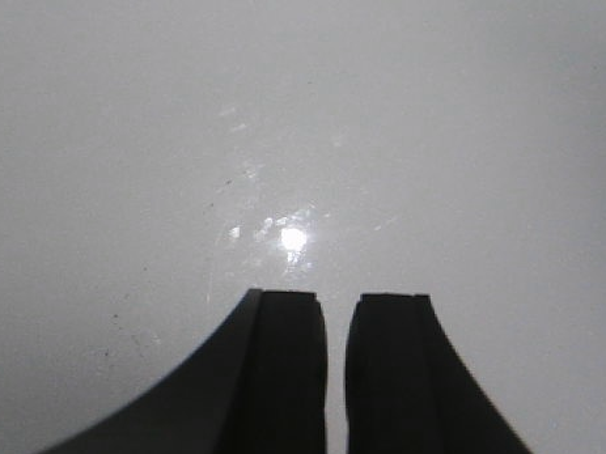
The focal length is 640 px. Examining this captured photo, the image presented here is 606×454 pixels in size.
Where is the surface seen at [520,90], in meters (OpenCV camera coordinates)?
(0.138, -0.087, 0.399)

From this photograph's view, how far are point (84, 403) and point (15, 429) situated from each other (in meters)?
0.034

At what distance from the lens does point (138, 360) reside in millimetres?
338

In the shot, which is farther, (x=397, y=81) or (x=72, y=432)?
(x=397, y=81)

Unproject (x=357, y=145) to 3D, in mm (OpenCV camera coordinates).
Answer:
(34, -50, 391)

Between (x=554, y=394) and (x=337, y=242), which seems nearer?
(x=554, y=394)

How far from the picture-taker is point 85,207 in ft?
1.274

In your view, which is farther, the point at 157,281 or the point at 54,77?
the point at 54,77

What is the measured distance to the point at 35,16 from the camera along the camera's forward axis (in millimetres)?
478

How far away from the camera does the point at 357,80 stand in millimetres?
417

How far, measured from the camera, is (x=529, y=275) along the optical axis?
0.337 meters

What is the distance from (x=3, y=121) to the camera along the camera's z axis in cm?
42.9

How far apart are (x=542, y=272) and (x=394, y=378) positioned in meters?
0.271

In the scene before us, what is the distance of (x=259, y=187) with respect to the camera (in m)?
0.383

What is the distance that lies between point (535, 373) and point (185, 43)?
12.25 inches

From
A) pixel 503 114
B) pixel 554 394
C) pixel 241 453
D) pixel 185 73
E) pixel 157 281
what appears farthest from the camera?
pixel 185 73

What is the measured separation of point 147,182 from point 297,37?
0.147m

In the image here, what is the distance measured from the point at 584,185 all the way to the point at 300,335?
0.305 meters

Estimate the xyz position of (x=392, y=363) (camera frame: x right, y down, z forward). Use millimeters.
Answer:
(13, 20, 95)

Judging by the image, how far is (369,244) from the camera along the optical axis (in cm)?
35.6

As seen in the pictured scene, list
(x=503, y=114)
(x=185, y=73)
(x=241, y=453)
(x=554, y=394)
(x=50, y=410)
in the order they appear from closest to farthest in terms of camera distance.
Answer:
(x=241, y=453) < (x=554, y=394) < (x=50, y=410) < (x=503, y=114) < (x=185, y=73)

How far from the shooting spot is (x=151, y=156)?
1.322ft

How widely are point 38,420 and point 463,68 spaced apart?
1.041ft
